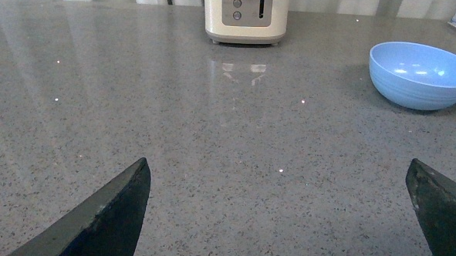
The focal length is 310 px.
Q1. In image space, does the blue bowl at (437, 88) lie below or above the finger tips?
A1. Above.

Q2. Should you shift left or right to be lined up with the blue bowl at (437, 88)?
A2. Right.

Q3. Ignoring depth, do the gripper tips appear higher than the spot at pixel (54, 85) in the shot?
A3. No.

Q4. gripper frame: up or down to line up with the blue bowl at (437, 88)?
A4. Down.

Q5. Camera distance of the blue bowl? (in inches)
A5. Approx. 14 in.

